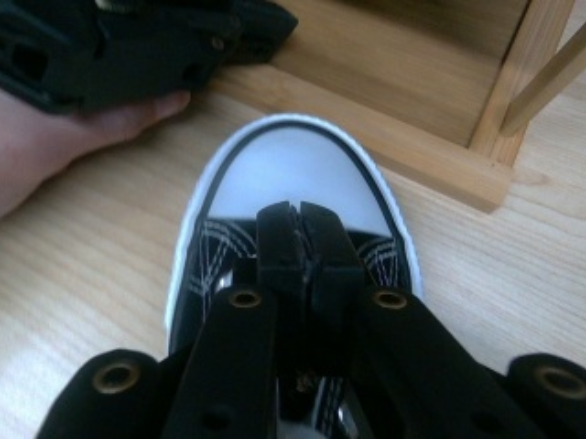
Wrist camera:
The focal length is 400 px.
Operator: From the camera's point of view, which is nearer: the point at (284, 238) or the point at (466, 236)?
Robot: The point at (284, 238)
Operator: From the camera's point of view, which is nearer: the point at (48, 386) or the point at (495, 225)?
Robot: The point at (48, 386)
Operator: From the camera's point of view, which is nearer: the point at (363, 302) or the point at (81, 262)?
Robot: The point at (363, 302)
Operator: Find the distance between the point at (81, 262) and the point at (284, 238). [cm]
Robot: 11.6 centimetres
Operator: Please tell me the depth of the point at (407, 94) as seen from the camera. [cm]
Robot: 20.1 centimetres
Operator: what's the real distance the point at (363, 302) to the point at (48, 386)
[cm]
Robot: 14.0 centimetres
